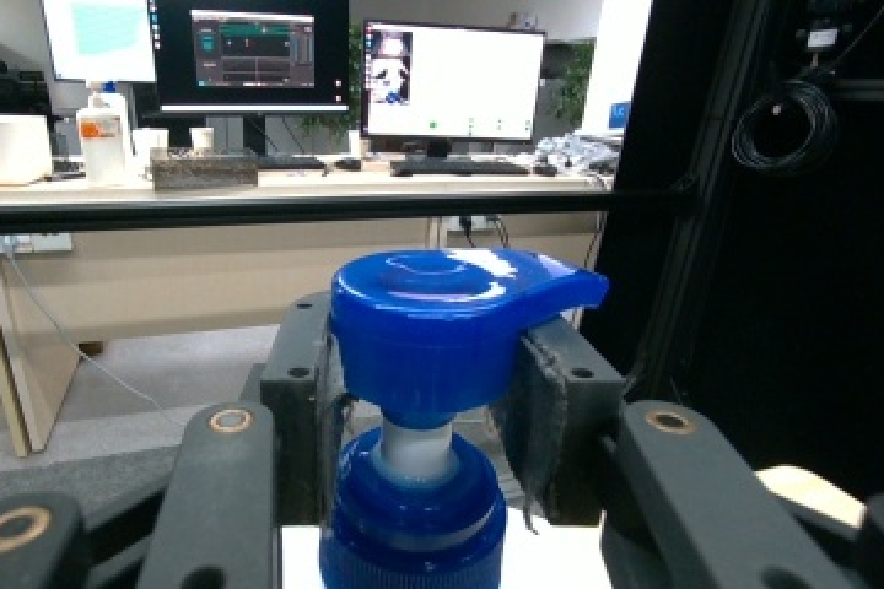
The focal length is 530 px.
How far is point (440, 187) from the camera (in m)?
1.500
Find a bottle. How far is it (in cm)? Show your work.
Pixel: (99, 128)
Edges: (81, 139), (122, 135)
Apparent size = sqrt((122 - 81)^2 + (139 - 135)^2) = 41 px
Real size: about 9.4 cm
Distance from the camera = focal length * real size / apparent size = 530 * 9.4 / 41 = 121.5 cm
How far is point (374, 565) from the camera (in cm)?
8.9
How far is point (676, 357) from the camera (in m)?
1.372
